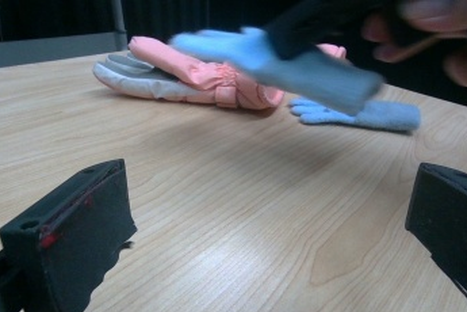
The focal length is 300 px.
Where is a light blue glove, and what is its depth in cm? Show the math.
Pixel: (387, 115)
Endpoints: (291, 108), (420, 118)
Apparent size = √((420 - 291)² + (118 - 108)²) = 129 px
Actual size ≈ 13.2 cm
Depth = focal length · actual size / apparent size = 300 · 13.2 / 129 = 30.7 cm
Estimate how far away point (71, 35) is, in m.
1.51
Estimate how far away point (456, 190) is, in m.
0.07
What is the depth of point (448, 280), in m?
0.16
